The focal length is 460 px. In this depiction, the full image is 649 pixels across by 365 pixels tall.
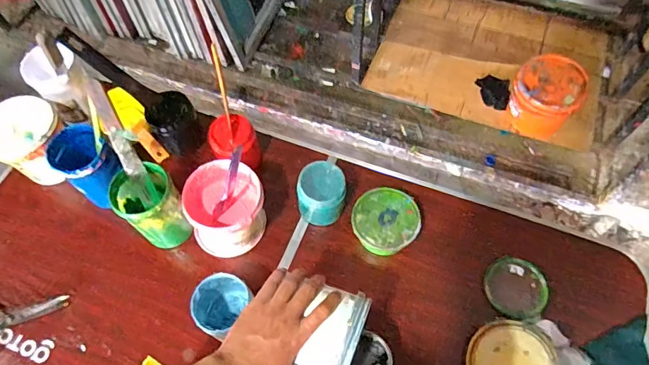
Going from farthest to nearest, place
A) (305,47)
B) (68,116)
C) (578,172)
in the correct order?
(305,47) → (578,172) → (68,116)

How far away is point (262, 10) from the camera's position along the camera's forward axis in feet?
5.794

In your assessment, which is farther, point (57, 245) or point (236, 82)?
point (236, 82)

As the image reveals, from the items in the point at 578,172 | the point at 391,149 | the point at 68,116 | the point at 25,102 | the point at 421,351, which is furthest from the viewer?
the point at 391,149

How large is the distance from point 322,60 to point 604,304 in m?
1.323

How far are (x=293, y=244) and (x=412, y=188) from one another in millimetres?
270

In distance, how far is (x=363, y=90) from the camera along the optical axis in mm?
1642

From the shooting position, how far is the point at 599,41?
175.9 cm

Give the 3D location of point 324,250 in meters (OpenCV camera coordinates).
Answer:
(0.001, 0.122, 0.820)

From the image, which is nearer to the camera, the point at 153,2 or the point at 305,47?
the point at 153,2

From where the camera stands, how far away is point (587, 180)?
4.776ft

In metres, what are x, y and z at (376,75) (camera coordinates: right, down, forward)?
(0.193, -0.399, 1.703)

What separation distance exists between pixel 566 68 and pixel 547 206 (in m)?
0.456

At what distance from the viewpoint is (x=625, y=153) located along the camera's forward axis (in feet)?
4.813

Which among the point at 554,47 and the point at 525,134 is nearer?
the point at 525,134

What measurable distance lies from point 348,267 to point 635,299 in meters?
0.472

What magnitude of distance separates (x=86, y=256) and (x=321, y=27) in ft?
4.427

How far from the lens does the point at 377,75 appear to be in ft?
5.581

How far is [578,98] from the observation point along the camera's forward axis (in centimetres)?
141.6

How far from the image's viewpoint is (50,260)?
2.646 feet

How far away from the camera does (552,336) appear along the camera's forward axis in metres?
0.716

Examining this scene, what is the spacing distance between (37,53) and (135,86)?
0.647 ft

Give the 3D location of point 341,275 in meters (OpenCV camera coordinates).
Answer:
(0.030, 0.162, 0.796)
